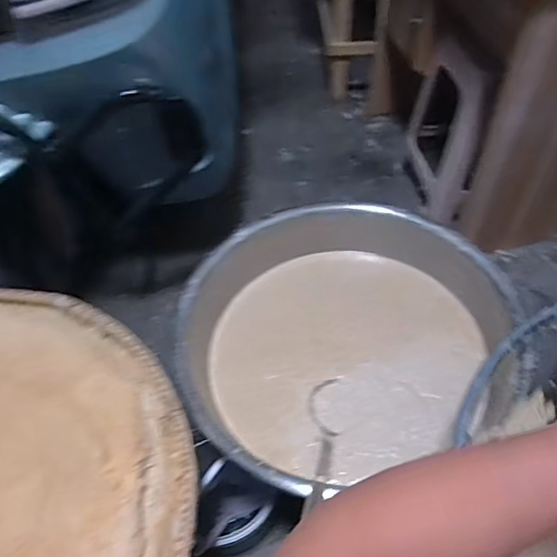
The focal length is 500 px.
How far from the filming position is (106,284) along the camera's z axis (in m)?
1.335

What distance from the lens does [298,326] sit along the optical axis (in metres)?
1.009

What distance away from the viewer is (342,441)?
815 mm

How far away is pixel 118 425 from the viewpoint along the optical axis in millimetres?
712

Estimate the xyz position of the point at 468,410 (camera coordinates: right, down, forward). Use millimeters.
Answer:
(248, 172, 625)

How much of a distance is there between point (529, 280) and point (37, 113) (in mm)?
1317

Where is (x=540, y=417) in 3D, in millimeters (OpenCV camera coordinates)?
(306, 163, 555)

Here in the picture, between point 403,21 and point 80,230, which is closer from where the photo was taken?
point 80,230

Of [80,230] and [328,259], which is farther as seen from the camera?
[80,230]

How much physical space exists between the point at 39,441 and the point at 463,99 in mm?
1297

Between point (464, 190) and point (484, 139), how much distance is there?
171mm

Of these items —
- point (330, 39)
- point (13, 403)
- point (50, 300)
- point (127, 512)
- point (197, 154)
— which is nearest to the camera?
point (127, 512)

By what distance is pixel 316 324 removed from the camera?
101.1 centimetres

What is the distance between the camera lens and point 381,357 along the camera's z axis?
93.1cm

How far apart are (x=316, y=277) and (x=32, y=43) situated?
0.618 m

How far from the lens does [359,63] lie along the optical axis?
1.906 metres

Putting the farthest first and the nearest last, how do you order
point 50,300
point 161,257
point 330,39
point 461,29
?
point 330,39, point 161,257, point 461,29, point 50,300

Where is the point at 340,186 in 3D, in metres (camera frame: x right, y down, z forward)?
(0.215, -0.304, 1.766)

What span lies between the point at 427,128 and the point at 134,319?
3.480 feet

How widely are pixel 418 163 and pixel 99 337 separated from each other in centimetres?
121.5

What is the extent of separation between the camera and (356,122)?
1.985 metres

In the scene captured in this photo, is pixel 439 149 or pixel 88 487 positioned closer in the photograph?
pixel 88 487

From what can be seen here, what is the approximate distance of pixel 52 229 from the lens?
1.166 m
